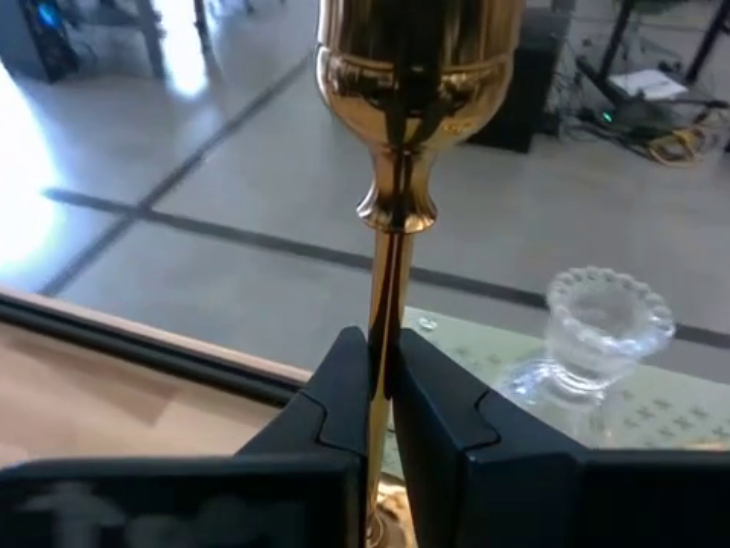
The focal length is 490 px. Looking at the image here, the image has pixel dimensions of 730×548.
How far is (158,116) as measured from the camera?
8.690 feet

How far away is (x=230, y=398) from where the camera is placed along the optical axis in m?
0.41

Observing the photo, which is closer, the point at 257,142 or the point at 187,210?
the point at 187,210

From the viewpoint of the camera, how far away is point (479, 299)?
68.27 inches

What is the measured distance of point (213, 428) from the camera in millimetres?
387

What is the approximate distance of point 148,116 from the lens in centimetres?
264.3

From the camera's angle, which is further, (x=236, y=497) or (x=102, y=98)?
(x=102, y=98)

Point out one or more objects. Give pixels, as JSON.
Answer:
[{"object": "tall gold candle stick holder", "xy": [418, 61]}]

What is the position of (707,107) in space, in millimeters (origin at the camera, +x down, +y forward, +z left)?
(-877, 2668, -1801)

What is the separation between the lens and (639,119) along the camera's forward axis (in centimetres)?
267.8

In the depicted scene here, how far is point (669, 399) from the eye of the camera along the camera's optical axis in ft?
0.82

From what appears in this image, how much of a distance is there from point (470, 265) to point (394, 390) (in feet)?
5.93

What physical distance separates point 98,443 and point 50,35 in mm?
3302

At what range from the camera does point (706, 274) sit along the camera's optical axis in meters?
1.88

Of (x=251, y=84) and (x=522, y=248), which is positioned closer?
(x=522, y=248)

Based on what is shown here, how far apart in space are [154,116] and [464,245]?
184.9 cm

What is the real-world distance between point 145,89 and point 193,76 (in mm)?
316

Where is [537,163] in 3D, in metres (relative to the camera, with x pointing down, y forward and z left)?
(-0.530, 2.414, -0.825)
